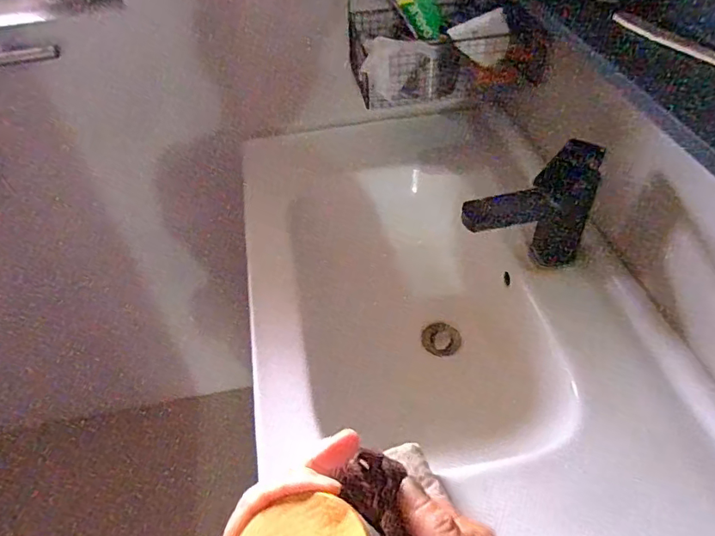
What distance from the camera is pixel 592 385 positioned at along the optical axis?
0.580 m

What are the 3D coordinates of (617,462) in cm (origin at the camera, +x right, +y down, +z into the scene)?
(25.9, 19.3, 51.6)

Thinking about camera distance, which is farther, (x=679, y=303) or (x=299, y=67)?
(x=299, y=67)

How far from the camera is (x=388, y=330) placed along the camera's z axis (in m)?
0.858

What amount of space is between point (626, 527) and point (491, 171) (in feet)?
1.792

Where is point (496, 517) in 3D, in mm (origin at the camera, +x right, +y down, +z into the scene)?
(130, 233, 485)

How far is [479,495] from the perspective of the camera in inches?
19.59

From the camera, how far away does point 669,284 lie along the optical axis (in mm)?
601

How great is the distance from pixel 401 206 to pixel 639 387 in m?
0.472

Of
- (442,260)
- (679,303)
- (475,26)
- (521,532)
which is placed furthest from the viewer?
(442,260)

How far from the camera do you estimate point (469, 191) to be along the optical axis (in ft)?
2.830

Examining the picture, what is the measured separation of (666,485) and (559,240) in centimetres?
29.9

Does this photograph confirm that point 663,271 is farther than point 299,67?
No

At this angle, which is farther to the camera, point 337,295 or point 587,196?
point 337,295

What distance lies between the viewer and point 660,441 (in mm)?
520

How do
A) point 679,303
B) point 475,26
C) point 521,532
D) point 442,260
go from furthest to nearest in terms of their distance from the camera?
point 442,260, point 475,26, point 679,303, point 521,532

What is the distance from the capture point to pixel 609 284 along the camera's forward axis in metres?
0.668

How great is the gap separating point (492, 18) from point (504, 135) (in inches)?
7.06

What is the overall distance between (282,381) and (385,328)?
30.8 cm

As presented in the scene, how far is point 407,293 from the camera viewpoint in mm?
863

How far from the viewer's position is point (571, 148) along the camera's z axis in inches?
24.18

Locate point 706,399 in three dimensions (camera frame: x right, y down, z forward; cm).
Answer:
(35.9, 13.5, 53.4)

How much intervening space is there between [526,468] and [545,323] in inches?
7.88
